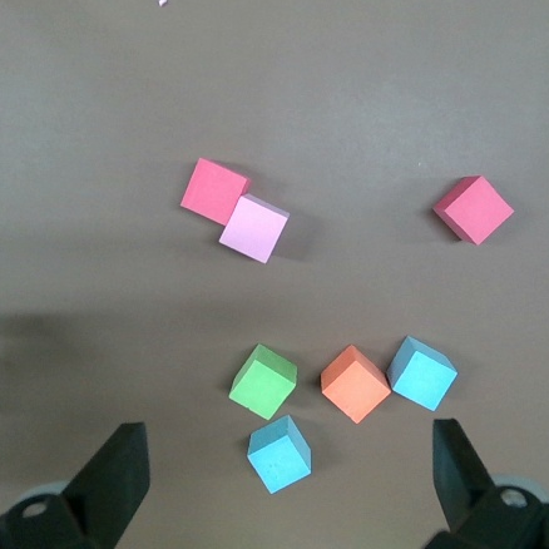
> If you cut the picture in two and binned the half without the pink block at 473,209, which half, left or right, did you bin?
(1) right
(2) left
2
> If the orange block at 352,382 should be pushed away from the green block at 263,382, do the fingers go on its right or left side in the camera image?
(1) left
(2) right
1
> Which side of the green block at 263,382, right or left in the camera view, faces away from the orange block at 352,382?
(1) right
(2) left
2
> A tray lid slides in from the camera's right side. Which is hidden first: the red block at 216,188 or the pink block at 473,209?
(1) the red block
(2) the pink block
2
